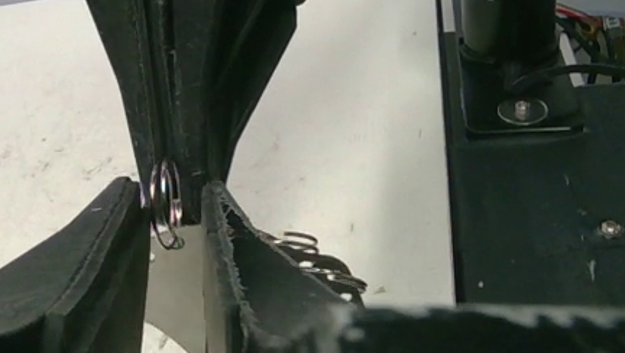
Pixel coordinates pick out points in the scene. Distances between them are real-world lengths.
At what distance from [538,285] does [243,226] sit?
27.9 centimetres

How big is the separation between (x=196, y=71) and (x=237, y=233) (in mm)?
64

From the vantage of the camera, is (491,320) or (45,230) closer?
(491,320)

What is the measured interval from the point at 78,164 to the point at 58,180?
22 mm

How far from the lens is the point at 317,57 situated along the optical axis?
553mm

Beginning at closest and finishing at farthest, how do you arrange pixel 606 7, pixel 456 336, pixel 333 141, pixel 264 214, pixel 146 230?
pixel 456 336 → pixel 146 230 → pixel 264 214 → pixel 333 141 → pixel 606 7

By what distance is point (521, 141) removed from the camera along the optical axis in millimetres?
436

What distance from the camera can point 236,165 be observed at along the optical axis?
46.4 cm

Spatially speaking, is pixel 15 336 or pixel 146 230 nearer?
pixel 15 336

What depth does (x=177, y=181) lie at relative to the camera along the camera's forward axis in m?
0.16

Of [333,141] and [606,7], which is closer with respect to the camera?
[333,141]

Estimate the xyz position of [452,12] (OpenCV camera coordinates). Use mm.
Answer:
(121, -146, 573)

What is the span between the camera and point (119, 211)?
0.370 ft

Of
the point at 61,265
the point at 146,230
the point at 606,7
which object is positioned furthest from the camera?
the point at 606,7

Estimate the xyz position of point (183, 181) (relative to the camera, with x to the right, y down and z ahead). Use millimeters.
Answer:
(-34, 1, 164)

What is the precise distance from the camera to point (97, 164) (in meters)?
0.49

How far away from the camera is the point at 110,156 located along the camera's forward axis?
497mm

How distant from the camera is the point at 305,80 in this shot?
53.0 cm

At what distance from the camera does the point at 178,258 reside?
0.560ft

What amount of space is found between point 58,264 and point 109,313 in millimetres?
12

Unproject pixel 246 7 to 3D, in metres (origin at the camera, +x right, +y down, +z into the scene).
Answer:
(-0.019, -0.049, 0.178)

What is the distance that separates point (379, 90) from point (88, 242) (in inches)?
16.71

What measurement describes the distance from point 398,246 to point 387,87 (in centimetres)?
16.2
